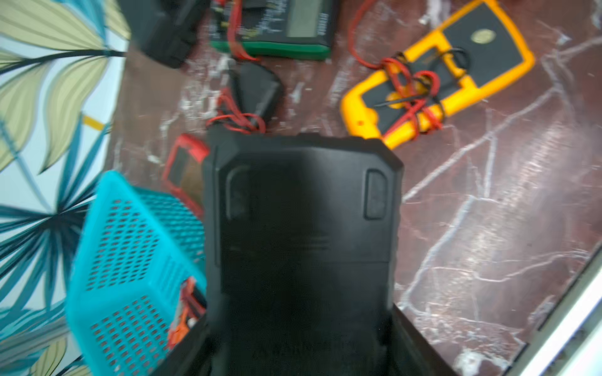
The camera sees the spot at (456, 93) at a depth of 0.173 m.
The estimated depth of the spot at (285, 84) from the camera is 0.275 m.
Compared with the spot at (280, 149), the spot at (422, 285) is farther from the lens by 0.160 m.
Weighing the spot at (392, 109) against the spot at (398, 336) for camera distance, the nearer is the spot at (398, 336).
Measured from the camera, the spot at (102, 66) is 0.427 m away.
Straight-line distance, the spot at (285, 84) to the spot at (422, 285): 0.272 m.
